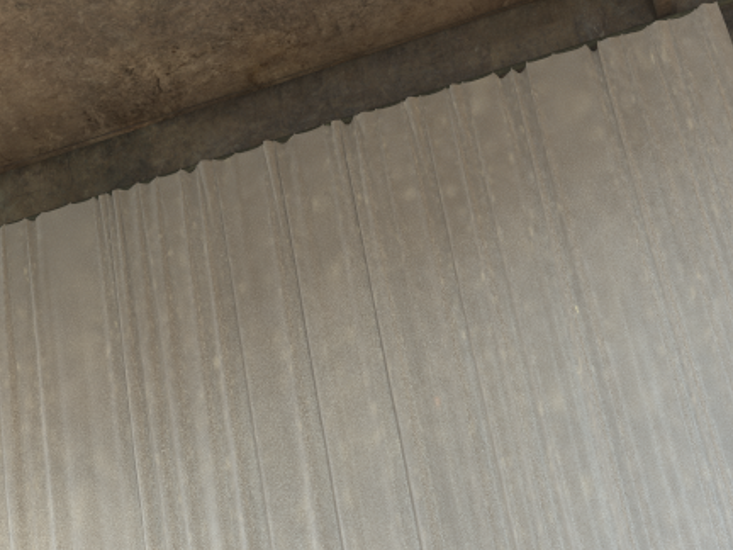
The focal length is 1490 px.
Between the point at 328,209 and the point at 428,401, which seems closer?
the point at 428,401

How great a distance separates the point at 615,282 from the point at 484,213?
1210 mm

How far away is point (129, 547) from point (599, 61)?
5331 mm

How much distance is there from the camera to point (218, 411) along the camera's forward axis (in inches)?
468

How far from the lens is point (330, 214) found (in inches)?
491

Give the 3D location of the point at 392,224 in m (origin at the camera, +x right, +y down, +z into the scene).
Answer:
(0.20, -0.38, 12.30)

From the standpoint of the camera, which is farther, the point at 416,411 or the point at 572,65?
the point at 572,65

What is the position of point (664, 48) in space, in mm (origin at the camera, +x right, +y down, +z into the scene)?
(2255, -1680, 12453)

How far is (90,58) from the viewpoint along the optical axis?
498 inches

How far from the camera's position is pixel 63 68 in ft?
41.6

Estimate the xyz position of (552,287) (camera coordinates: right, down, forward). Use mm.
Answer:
(1387, 119, 11715)

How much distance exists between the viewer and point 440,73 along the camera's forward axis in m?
13.1

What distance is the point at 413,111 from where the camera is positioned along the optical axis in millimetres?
12696

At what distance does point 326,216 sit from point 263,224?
53cm

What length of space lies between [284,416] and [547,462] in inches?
81.4

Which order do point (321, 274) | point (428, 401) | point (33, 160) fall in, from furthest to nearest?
point (33, 160) > point (321, 274) > point (428, 401)

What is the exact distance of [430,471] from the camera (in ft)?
36.9

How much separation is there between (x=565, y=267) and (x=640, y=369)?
41.2 inches

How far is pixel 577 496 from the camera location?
10.9m

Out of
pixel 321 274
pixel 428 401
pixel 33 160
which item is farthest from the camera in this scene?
pixel 33 160

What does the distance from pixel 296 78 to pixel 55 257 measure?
8.42 feet

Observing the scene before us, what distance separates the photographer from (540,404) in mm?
11246
